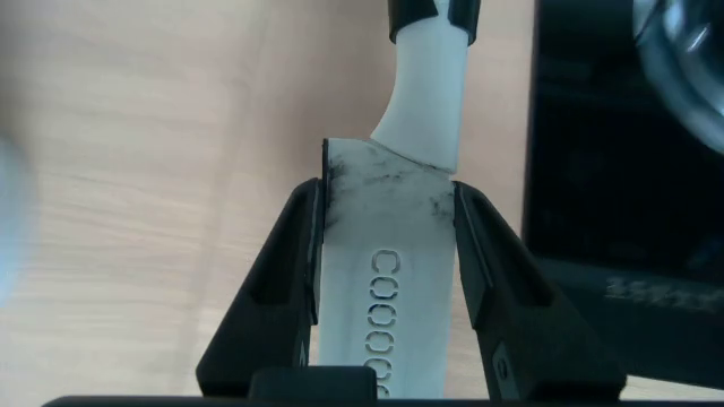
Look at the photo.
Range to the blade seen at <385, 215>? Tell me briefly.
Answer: Somewhere near 13.8 centimetres.
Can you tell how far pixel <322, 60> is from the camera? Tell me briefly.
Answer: I'd say 25.5 centimetres.
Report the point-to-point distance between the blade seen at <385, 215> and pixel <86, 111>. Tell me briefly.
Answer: About 22.9 centimetres, straight-line.
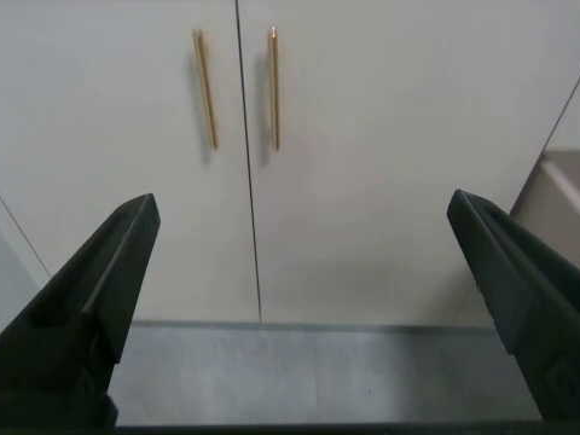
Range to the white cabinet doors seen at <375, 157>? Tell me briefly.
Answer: Somewhere near 55.1 centimetres.
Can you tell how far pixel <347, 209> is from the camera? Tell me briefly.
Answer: I'd say 62.0 centimetres.
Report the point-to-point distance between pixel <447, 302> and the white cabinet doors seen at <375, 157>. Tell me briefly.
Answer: About 40.8 centimetres, straight-line.
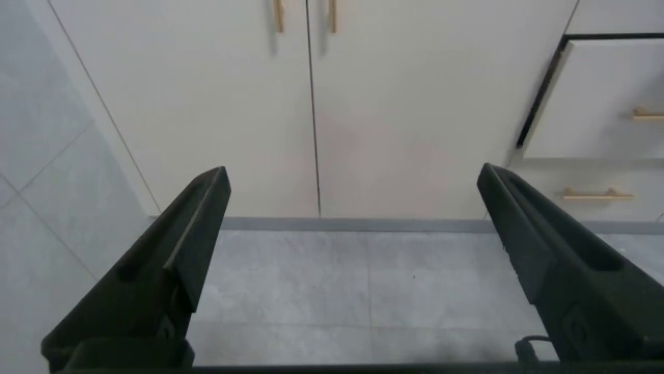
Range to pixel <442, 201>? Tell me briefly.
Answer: Somewhere near 80.5 centimetres.
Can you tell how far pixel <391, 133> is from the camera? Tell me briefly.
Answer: I'd say 67.4 centimetres.
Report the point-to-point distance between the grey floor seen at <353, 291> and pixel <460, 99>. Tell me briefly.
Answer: About 50.1 centimetres, straight-line.
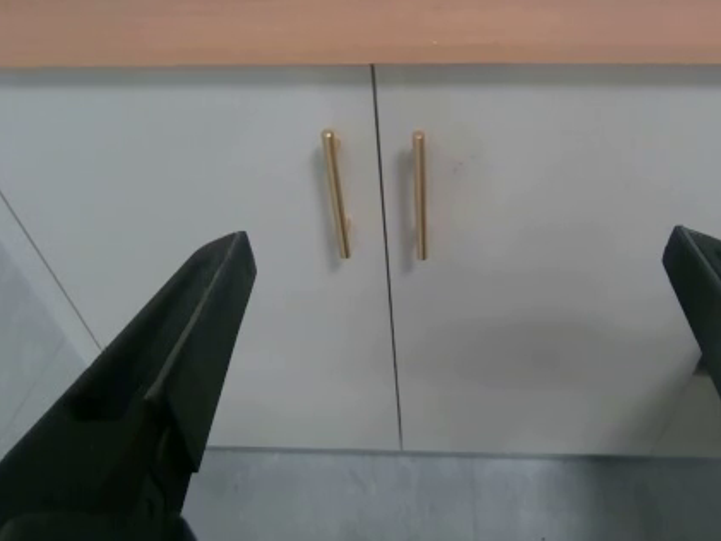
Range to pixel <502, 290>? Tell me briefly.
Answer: Somewhere near 63.5 centimetres.
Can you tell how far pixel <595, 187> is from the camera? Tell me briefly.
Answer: I'd say 52.3 centimetres.
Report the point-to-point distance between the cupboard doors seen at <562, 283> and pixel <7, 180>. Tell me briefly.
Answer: About 58.4 centimetres, straight-line.
